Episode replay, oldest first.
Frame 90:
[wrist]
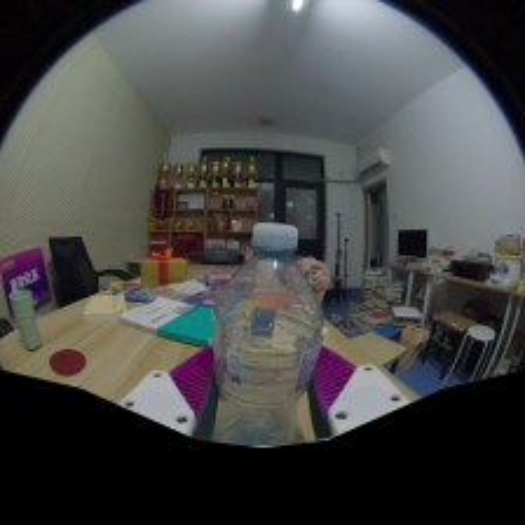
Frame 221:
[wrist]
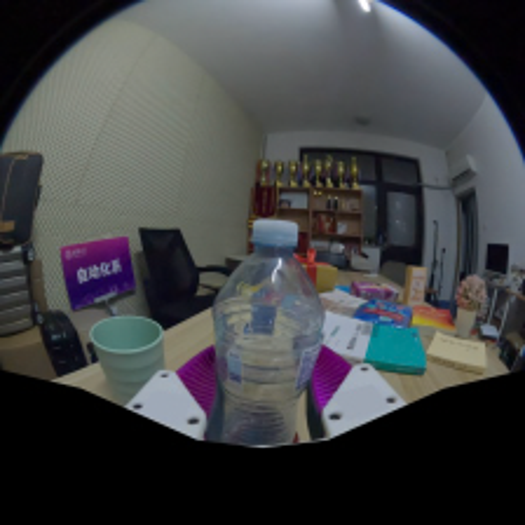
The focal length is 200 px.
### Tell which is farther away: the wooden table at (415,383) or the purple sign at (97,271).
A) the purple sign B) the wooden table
A

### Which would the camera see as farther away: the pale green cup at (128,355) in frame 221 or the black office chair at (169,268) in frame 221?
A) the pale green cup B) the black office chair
B

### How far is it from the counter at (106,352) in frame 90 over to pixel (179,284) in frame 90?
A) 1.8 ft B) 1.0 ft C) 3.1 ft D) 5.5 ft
A

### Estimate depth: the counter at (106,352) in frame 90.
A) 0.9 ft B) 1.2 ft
A

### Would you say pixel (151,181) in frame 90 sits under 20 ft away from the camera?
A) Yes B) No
A

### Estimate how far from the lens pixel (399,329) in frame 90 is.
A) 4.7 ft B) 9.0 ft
A

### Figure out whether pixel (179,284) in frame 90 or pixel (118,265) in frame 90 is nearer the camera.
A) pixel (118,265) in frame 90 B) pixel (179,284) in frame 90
B

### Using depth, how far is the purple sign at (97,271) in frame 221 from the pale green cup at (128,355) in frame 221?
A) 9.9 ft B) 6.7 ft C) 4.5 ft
C

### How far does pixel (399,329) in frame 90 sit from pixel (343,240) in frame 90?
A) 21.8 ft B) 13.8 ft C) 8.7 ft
C

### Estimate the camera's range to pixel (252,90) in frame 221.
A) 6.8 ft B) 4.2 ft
A

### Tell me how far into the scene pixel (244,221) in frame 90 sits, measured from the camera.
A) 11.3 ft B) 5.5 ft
A

